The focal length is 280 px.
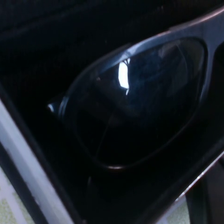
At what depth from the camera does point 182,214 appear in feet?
0.40

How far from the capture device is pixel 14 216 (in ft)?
0.32

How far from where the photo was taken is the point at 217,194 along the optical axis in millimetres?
82

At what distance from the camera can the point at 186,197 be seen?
0.374ft

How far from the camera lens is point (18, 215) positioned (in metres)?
0.10

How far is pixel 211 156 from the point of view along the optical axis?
9.0 cm

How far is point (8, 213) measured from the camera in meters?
0.10

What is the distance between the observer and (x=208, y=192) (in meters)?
0.08
